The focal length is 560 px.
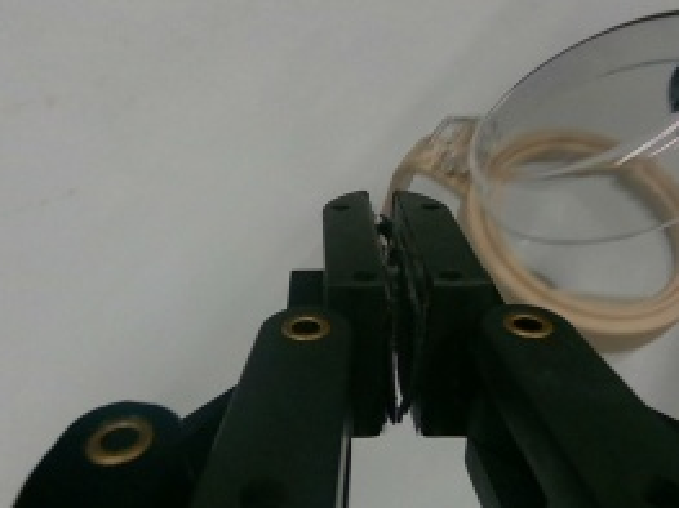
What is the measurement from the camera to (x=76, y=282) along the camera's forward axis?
26.2 cm

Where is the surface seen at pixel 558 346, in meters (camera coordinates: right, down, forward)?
(0.028, 0.012, 0.071)

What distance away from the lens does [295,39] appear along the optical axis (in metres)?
0.363

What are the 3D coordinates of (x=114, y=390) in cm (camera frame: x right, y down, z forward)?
(-9.5, 5.8, 23.7)

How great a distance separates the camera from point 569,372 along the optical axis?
0.217 feet

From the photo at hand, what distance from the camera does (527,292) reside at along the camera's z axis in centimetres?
16.7

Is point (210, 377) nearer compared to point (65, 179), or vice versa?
point (210, 377)

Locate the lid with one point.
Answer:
[623, 132]

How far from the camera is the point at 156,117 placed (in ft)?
1.050

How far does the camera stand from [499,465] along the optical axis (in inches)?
2.96

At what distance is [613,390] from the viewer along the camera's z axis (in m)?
0.063

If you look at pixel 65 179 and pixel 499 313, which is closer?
pixel 499 313

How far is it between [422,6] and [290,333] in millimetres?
370

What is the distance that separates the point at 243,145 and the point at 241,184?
2.8 centimetres

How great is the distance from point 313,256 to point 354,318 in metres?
0.195

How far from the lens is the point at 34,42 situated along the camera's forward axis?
0.347 metres

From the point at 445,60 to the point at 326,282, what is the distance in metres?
0.314

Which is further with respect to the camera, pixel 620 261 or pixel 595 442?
pixel 620 261
